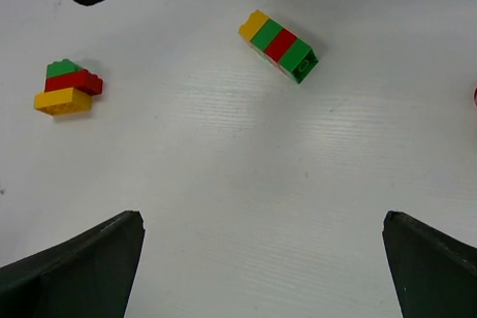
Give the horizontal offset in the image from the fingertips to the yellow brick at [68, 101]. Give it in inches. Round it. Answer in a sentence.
The TCP must translate sideways to align with the yellow brick at [68, 101], by 9 in to the left.

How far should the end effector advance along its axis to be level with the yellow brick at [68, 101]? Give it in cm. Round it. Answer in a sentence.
The axial distance from the jaws to the yellow brick at [68, 101] is 29 cm.

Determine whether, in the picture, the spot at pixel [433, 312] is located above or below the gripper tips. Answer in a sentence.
The spot at pixel [433, 312] appears below the gripper tips in the picture.

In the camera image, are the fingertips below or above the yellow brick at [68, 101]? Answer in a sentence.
The fingertips appear below the yellow brick at [68, 101] in the camera image.

